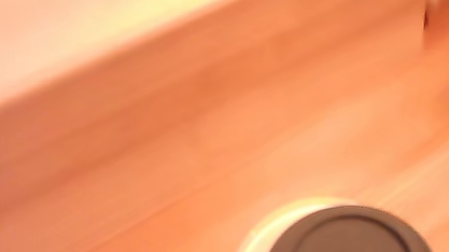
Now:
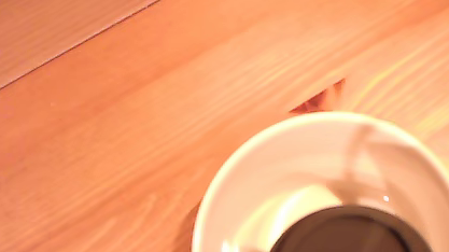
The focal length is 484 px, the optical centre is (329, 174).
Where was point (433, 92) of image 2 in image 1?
[415, 214]
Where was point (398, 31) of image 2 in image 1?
[389, 178]
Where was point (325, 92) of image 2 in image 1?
hidden
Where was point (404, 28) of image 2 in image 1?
[392, 176]
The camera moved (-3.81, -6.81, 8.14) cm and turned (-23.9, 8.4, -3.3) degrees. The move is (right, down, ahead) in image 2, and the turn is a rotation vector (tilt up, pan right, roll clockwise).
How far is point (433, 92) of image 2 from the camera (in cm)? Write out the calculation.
Match in image 1: (415, 214)
Lens distortion: small
Without the rotation = (415, 214) rotated by (23.9, -8.4, 3.3) degrees = (348, 10)
Parallax in x = 348 - 433 = -85 px
Pixels from centre = 348 - 329 = 19 px
Depth = (focal length × move right - pixels from centre × move ahead) / parallax = (484 × (-3.81) - 19 × 8.14) / (-85) = (-1844.04 - 154.66) / (-85) = -1998.7 / (-85) = 23.5 cm
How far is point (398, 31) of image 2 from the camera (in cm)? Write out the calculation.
Match in image 1: (389, 178)
Lens distortion: small
Without the rotation = (389, 178) rotated by (23.9, -8.4, 3.3) degrees = (325, -33)
Parallax in x = 325 - 398 = -73 px
Pixels from centre = 325 - 329 = -4 px
Depth = (focal length × move right - pixels from centre × move ahead) / parallax = (484 × (-3.81) - (-4) × 8.14) / (-73) = (-1844.04 - (-32.56)) / (-73) = -1811.48 / (-73) = 24.8 cm
